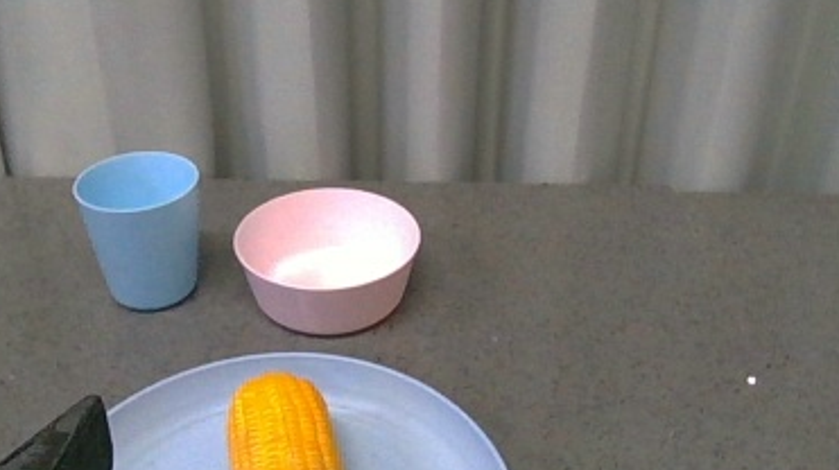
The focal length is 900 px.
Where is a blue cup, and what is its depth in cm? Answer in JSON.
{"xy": [148, 181], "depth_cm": 60.2}
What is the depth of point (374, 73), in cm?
73.0
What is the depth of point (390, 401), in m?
0.48
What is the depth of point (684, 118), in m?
0.72
